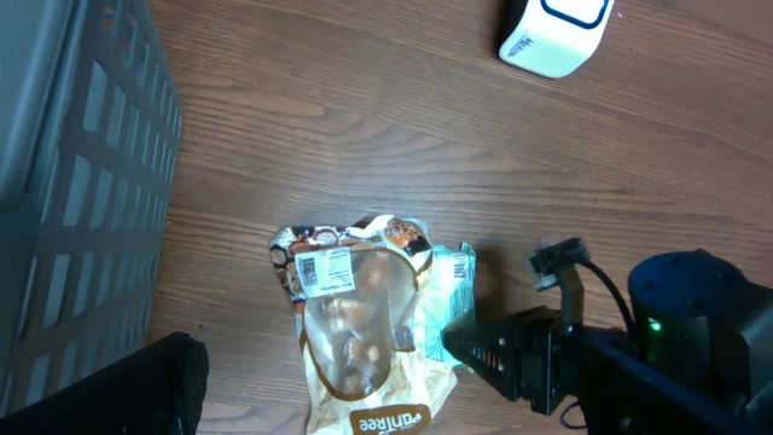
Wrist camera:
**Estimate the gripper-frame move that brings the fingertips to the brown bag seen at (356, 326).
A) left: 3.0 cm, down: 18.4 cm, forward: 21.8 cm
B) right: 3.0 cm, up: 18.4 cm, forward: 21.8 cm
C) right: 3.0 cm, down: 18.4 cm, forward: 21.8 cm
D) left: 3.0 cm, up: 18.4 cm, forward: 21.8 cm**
A

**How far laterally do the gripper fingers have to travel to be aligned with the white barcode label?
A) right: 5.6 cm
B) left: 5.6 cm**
B

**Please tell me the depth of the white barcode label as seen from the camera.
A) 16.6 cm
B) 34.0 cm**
B

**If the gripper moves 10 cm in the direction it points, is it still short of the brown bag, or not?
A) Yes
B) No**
A

